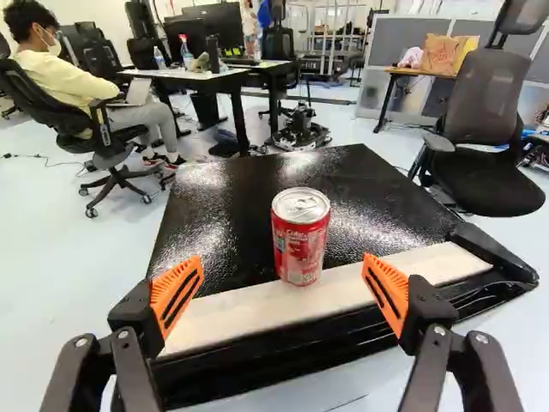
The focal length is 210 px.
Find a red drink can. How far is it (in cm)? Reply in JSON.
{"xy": [299, 237], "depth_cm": 18.3}
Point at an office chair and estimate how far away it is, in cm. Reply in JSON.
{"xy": [485, 129], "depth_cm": 108.8}
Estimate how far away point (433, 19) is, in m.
2.21
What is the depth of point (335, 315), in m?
0.22
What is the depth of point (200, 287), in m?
0.24
